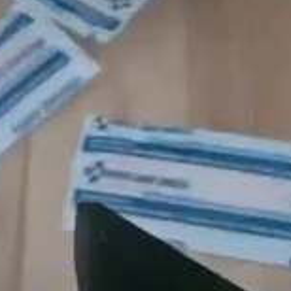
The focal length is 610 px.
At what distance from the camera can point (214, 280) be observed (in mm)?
80

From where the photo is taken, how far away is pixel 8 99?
0.577ft

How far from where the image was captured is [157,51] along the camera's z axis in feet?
0.615

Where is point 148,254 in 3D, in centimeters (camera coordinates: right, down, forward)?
(0.0, 1.5, 8.6)

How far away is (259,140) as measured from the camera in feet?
0.607

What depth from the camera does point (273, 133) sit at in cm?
18.7

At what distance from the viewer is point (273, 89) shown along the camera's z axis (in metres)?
0.190

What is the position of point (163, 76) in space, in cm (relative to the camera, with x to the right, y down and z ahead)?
(0.4, -2.0, 18.6)

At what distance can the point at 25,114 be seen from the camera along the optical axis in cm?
17.6

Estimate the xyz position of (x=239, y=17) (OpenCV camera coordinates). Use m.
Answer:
(0.026, -0.038, 0.195)

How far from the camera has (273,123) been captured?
0.615 ft

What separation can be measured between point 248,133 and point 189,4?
0.138 ft

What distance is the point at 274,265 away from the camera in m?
0.181
